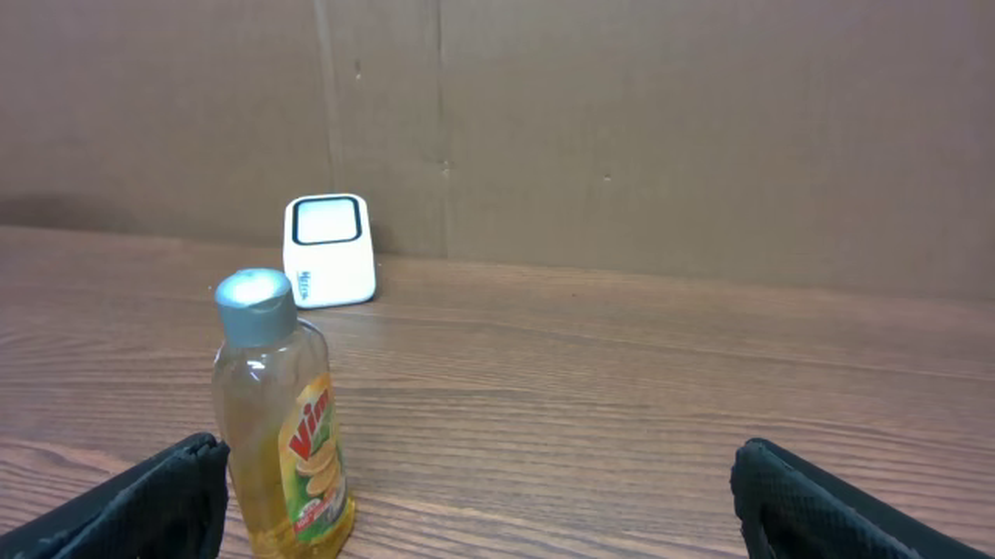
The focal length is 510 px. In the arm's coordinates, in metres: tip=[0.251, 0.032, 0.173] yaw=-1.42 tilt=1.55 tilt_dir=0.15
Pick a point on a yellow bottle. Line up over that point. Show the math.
Yellow bottle: at (274, 398)
Where the gripper would land: below the picture
Gap right in the picture ≈ -0.098 m
Gap up in the picture ≈ 0.107 m
Picture right, in the arm's axes = (cos(yaw), sin(yaw)) = (cos(-1.42), sin(-1.42)) = (0.150, -0.989)
Picture up, in the arm's axes = (-sin(yaw), cos(yaw)) = (0.989, 0.150)
Move = gap right * picture right + gap up * picture up = -0.098 * (0.150, -0.989) + 0.107 * (0.989, 0.150) = (0.091, 0.113) m
New position = tip + move = (0.251, 0.032) + (0.091, 0.113) = (0.342, 0.145) m
Distance to move = sqrt(0.091^2 + 0.113^2) = 0.145 m
Lined up already (within 0.02 m)? 0.145 >= 0.02, so no
